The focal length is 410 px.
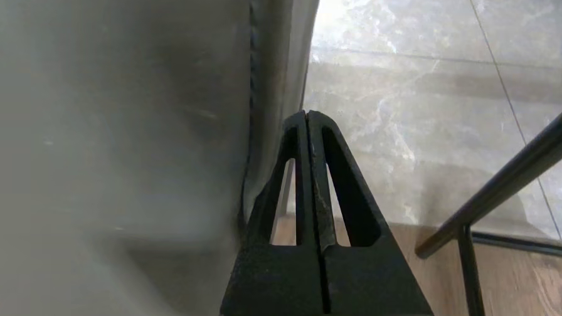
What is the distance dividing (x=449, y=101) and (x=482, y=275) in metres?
0.52

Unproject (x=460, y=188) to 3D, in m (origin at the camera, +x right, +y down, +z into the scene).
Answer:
(0.431, 0.072, 0.982)

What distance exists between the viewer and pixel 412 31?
1387 mm

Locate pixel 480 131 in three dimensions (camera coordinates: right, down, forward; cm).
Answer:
(54.0, -7.3, 110.0)

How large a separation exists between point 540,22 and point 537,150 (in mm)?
1212

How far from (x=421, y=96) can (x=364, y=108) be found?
0.601 feet

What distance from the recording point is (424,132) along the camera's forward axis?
3.590 feet

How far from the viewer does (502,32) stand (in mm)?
1398

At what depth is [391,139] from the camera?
107.5cm

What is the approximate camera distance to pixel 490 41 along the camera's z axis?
136.0cm

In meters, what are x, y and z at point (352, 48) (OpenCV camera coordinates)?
(0.236, -0.358, 1.317)

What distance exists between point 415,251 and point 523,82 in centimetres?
72.2

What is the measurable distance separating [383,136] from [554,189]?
421 millimetres

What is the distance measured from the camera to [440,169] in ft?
3.33

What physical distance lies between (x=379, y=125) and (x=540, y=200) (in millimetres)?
417

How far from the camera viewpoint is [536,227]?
0.92 meters

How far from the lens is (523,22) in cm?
143.4

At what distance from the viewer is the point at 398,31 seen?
1.39 metres
